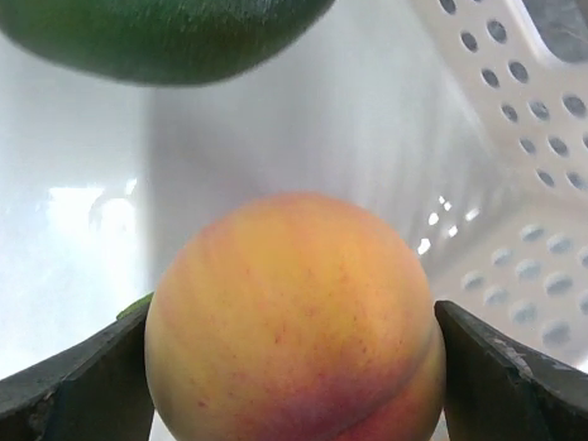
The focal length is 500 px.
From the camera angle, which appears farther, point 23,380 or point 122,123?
point 122,123

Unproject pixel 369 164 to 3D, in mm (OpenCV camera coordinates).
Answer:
(29, -21, 191)

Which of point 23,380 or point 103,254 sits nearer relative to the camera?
point 23,380

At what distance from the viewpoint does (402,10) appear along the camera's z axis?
183 millimetres

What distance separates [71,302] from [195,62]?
0.338 feet

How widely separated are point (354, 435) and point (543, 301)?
0.298 ft

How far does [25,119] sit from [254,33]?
0.089m

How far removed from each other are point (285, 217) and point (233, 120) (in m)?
0.080

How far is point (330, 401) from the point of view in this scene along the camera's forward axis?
3.71 inches

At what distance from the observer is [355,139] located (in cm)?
18.8

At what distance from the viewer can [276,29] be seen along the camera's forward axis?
0.435ft

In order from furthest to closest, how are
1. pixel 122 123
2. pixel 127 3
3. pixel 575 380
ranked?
pixel 122 123 > pixel 127 3 > pixel 575 380

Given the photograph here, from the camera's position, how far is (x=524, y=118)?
0.171 m

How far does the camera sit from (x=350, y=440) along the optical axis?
0.098 meters

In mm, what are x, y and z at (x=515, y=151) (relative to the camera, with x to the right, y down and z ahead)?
(85, -27, 189)

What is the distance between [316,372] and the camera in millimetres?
94

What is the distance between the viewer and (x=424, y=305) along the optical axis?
110mm

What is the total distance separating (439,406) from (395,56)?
12.7cm

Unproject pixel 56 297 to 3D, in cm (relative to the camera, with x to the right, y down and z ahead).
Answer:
(-8.7, 2.8, 18.0)

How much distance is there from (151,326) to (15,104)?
104 millimetres

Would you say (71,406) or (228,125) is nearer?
(71,406)

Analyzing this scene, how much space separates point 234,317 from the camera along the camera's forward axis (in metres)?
0.097

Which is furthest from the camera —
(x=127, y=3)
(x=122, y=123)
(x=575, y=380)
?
(x=122, y=123)
